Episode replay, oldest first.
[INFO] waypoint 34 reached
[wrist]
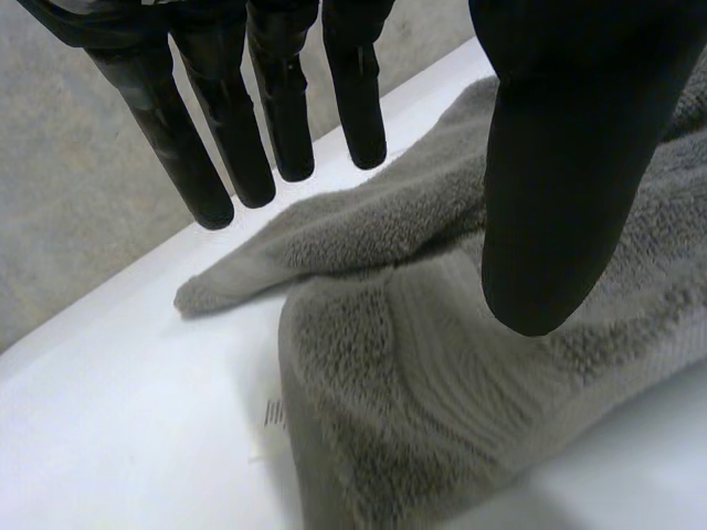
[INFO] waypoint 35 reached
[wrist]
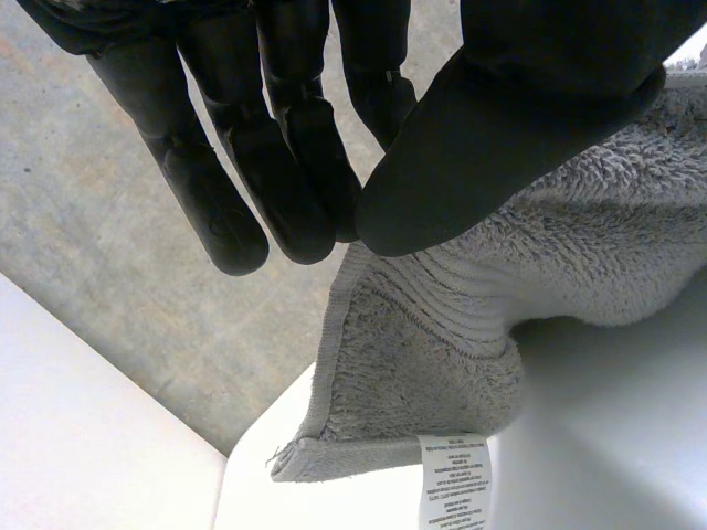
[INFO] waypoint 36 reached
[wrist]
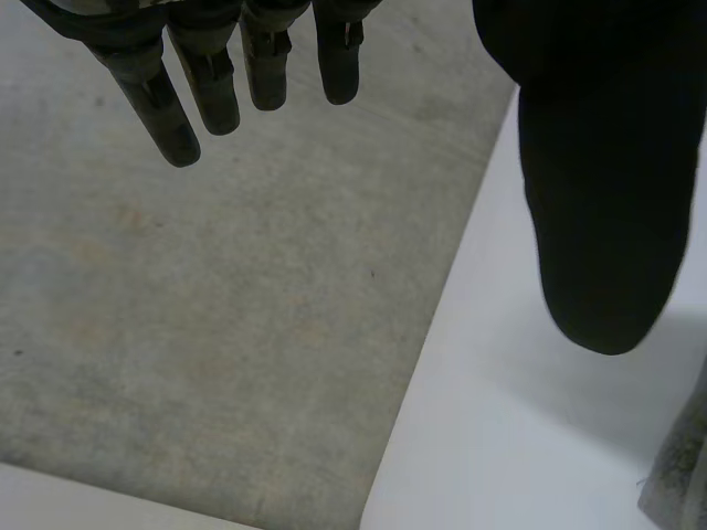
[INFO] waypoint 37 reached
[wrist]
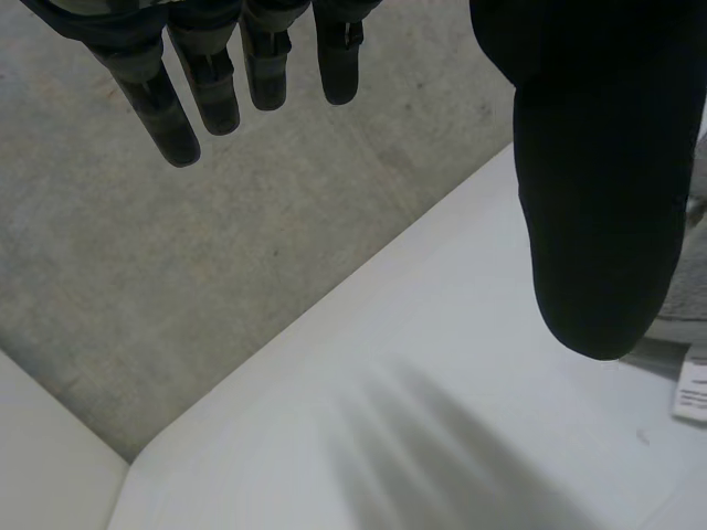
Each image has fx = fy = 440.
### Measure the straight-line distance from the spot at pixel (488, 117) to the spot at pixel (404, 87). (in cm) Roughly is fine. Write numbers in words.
Sixteen centimetres.

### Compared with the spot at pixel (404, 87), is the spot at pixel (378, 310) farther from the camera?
No.

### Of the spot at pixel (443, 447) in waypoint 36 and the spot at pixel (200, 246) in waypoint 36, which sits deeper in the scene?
The spot at pixel (200, 246) in waypoint 36.

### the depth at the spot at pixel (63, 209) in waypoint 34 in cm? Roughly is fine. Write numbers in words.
Fifty-six centimetres.

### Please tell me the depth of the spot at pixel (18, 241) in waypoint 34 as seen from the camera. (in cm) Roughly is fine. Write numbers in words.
Fifty-five centimetres.

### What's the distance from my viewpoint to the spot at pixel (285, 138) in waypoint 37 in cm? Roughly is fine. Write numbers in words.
Sixty-four centimetres.

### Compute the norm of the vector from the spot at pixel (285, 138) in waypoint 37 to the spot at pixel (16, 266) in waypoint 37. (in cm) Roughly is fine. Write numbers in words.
Forty centimetres.

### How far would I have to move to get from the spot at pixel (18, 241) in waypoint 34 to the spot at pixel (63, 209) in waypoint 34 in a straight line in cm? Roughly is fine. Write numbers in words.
Seven centimetres.

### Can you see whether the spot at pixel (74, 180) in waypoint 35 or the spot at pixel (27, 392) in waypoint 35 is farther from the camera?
The spot at pixel (74, 180) in waypoint 35.

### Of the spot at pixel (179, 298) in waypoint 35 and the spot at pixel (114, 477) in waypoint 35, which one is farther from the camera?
The spot at pixel (179, 298) in waypoint 35.

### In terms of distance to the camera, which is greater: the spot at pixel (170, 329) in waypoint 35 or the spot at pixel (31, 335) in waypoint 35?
The spot at pixel (170, 329) in waypoint 35.

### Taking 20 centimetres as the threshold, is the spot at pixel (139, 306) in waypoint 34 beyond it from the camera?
Yes.

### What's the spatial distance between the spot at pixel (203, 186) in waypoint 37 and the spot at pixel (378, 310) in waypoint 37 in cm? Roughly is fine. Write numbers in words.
Thirty-one centimetres.

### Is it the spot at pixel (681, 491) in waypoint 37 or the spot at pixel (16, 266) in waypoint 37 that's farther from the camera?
The spot at pixel (16, 266) in waypoint 37.

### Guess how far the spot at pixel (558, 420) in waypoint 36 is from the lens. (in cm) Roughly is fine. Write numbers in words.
Thirty-two centimetres.

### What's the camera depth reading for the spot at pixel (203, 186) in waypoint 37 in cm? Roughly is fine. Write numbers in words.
Sixty-one centimetres.

